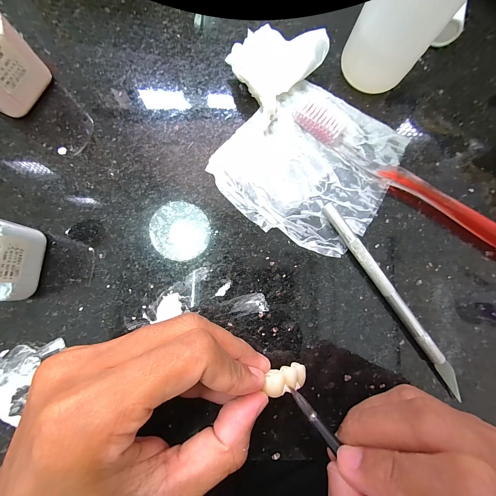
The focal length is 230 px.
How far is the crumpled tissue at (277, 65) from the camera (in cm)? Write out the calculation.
Edge pixels: (324, 28), (256, 100)
Actual size across the line of sight ~ 6.8 cm
Apparent size = sqrt((324 - 256)**2 + (100 - 28)**2) = 99 px
Distance = focal length * actual size / apparent size = 230 * 6.8 / 99 = 15.8 cm
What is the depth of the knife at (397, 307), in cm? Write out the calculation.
Edge pixels: (326, 205), (458, 389)
Actual size across the line of sight ~ 14.2 cm
Apparent size = sqrt((458 - 326)**2 + (389 - 205)**2) = 226 px
Distance = focal length * actual size / apparent size = 230 * 14.2 / 226 = 14.5 cm
